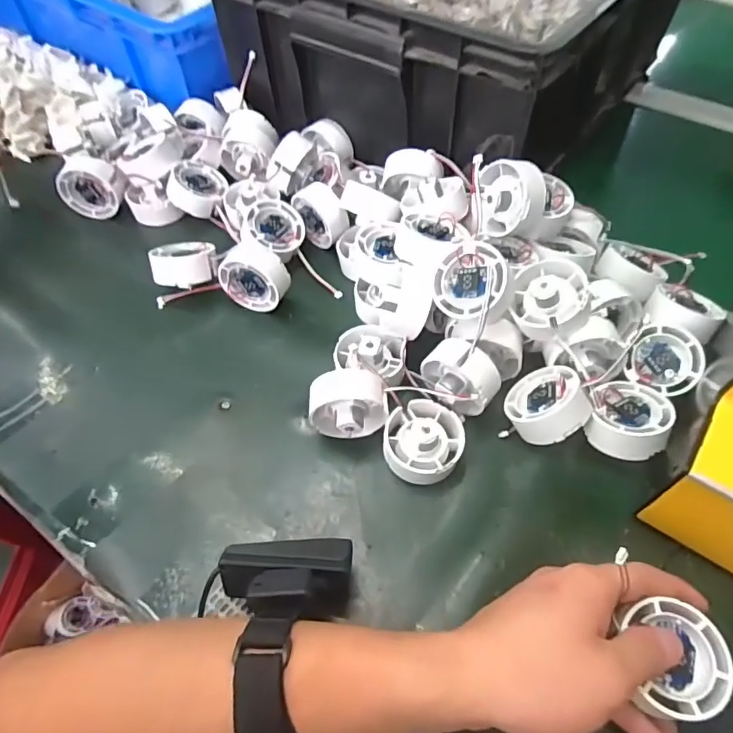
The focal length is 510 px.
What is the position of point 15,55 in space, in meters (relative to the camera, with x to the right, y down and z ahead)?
(-0.429, -0.380, 0.642)

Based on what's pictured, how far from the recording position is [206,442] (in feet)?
1.26

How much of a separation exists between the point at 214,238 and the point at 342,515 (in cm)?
32.0

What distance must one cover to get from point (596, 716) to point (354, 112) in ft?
1.74

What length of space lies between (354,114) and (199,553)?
441mm

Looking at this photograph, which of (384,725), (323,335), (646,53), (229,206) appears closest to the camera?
(384,725)

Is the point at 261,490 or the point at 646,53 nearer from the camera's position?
the point at 261,490

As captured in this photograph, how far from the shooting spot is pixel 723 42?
0.82m

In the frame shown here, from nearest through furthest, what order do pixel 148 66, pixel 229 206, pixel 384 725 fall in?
pixel 384 725 → pixel 229 206 → pixel 148 66

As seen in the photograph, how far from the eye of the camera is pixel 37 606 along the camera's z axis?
801mm

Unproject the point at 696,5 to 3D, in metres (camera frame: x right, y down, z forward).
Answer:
(0.529, -0.579, 0.810)

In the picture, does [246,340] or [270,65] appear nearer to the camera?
[246,340]

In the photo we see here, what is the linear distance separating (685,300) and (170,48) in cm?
52.3

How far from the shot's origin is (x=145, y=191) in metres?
0.51

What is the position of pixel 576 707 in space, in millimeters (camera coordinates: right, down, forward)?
(88, 143, 208)

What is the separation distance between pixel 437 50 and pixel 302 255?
7.78 inches

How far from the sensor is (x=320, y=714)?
0.723 ft

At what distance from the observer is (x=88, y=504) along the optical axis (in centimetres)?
34.6

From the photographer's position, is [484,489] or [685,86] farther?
[685,86]

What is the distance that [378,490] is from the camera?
34.9 cm

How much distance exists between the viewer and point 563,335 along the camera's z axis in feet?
1.16

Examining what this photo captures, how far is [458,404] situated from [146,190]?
1.213ft

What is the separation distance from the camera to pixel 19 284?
49.1 cm
